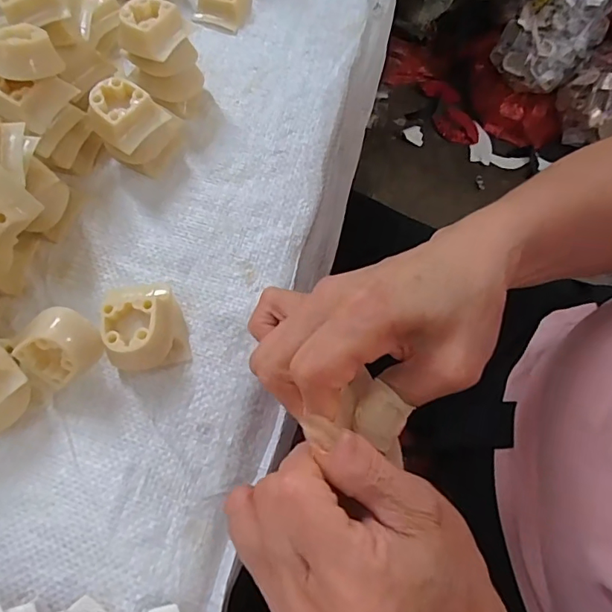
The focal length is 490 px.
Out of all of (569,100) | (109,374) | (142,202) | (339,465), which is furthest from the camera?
(569,100)

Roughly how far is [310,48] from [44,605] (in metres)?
0.380

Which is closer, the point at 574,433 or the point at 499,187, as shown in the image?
the point at 574,433

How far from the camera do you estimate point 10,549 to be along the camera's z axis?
0.800 ft

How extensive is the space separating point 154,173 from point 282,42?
0.472 ft

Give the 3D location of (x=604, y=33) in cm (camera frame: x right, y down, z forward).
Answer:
(64.1, -59.0, 106.1)

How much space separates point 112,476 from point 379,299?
0.563 feet

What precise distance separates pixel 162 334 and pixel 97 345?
0.033m

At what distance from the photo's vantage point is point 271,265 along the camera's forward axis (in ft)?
0.986

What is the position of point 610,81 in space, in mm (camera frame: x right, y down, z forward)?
(625, -465, 1022)

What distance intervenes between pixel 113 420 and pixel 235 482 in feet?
0.243

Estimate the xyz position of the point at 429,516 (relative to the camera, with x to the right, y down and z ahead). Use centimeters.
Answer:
(4.3, 7.3, 17.9)

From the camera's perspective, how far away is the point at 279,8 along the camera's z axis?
1.216 feet

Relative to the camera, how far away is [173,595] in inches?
9.40

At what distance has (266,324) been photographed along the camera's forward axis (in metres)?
0.246

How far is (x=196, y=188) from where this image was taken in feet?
1.038

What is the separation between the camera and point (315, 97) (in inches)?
13.44

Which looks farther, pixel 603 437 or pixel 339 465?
pixel 603 437

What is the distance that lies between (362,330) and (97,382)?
0.169m

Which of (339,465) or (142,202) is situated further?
(142,202)

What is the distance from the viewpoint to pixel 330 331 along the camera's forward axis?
18.4 centimetres

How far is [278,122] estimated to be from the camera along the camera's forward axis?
1.098 feet

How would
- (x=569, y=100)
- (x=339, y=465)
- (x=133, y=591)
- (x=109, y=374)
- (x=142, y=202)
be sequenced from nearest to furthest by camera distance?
(x=339, y=465), (x=133, y=591), (x=109, y=374), (x=142, y=202), (x=569, y=100)
